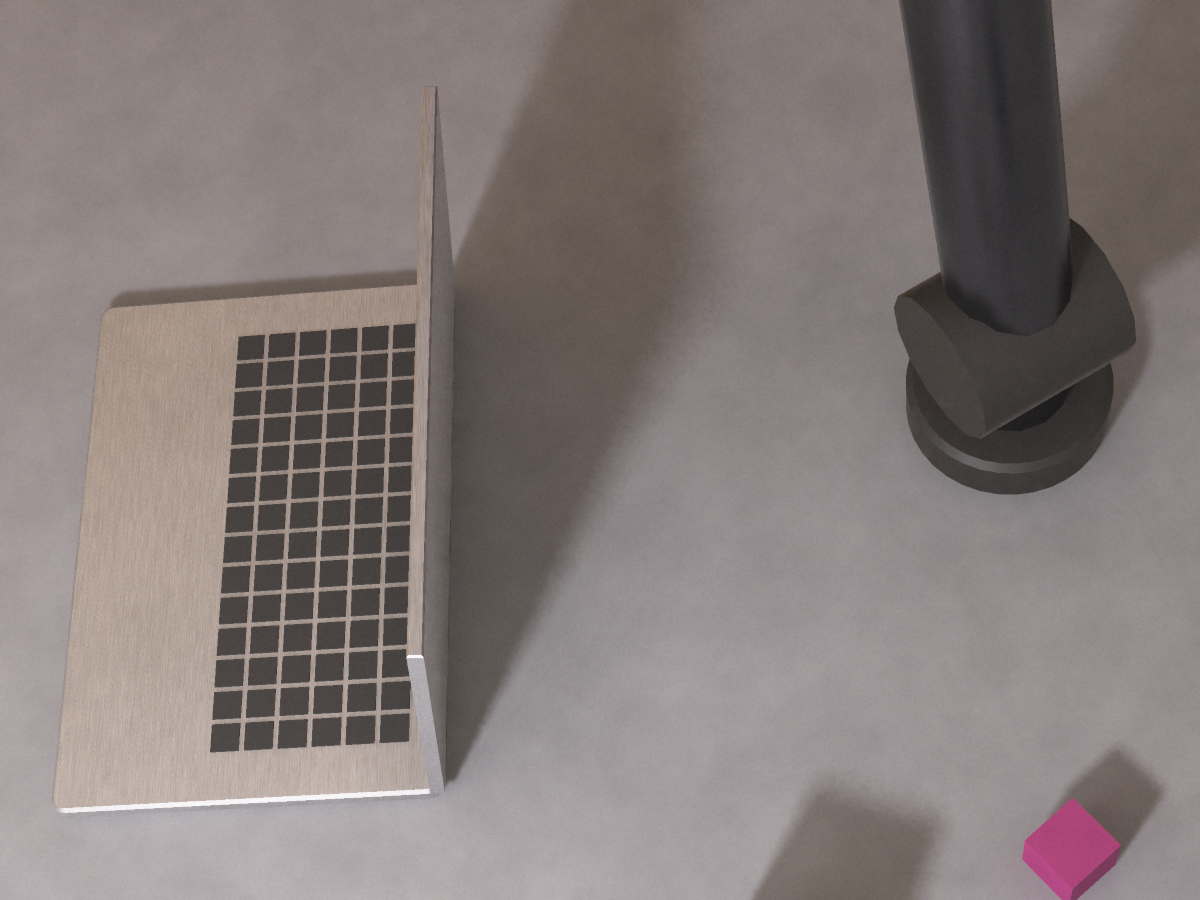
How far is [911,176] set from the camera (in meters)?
1.365

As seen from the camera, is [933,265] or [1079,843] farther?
[933,265]

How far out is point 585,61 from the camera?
4.703 ft

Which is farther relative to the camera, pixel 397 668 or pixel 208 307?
pixel 208 307

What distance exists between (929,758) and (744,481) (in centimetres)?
19.4

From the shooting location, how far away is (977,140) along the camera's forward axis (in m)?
1.047

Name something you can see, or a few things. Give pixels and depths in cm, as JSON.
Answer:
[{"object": "block", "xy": [1070, 851], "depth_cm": 113.3}]

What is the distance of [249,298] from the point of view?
1.370 meters

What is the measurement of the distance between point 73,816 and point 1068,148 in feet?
2.297

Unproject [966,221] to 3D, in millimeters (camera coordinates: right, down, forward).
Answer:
(179, -111, 1097)

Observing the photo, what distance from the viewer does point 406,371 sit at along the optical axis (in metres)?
1.332

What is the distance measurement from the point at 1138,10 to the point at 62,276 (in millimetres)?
691

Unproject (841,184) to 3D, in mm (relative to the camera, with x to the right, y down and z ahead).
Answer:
(147, -161, 1368)

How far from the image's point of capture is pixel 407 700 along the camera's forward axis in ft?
4.059

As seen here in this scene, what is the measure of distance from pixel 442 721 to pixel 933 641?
0.271 metres

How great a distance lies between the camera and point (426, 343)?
111.3 cm

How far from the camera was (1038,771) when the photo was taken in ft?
3.899
